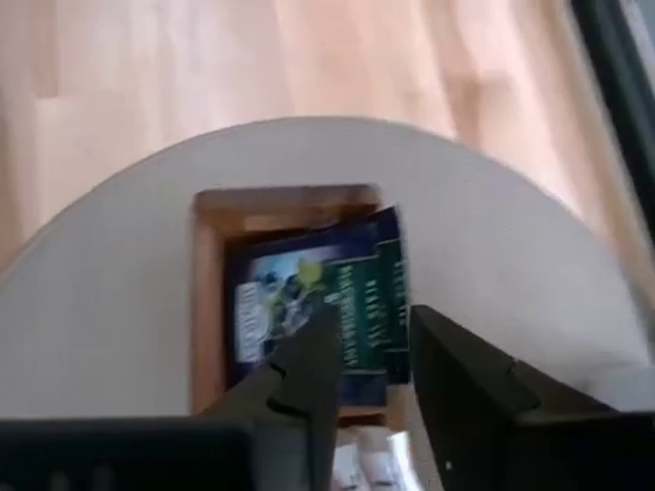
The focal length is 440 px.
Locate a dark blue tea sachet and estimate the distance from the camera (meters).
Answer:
(303, 295), 0.173 meters

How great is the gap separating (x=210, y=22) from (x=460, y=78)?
147mm

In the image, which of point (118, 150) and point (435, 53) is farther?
point (435, 53)

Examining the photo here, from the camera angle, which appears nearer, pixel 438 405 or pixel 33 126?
pixel 438 405

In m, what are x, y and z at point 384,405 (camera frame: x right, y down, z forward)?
(0.020, 0.057, 0.157)

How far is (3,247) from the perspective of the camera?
0.715 feet

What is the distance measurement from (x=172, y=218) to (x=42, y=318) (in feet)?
0.25

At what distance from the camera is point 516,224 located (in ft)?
0.78

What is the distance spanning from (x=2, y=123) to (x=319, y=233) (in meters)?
0.18

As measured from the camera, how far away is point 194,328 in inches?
6.66

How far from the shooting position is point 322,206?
0.17 metres

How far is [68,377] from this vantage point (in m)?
0.21

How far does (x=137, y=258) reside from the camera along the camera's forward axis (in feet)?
0.72

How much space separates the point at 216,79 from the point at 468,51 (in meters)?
0.15

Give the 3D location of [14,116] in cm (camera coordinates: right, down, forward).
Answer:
(-16.3, -6.7, 23.4)

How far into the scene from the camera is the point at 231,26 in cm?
25.5

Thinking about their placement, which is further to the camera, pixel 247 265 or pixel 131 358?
pixel 131 358

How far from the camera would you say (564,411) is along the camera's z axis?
0.06m
